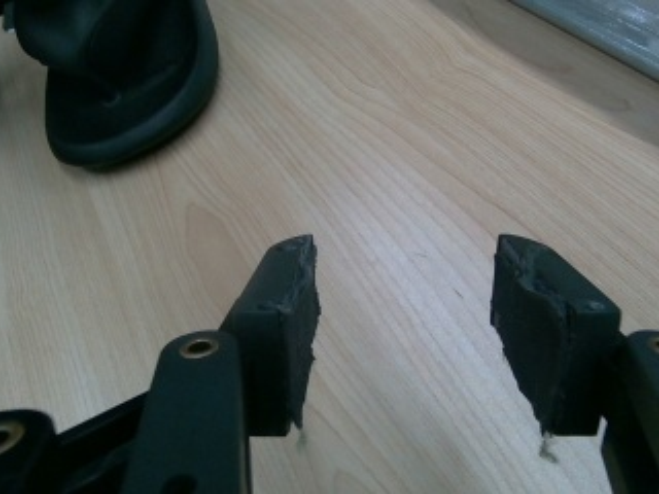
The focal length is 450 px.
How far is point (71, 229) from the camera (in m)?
0.247
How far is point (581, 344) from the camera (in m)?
0.073
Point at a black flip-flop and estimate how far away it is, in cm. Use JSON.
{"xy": [126, 50], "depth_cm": 25.9}
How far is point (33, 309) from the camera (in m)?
0.222
